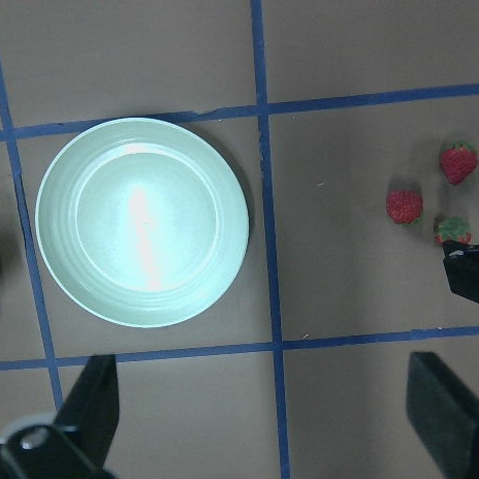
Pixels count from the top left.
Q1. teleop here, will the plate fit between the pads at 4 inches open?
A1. No

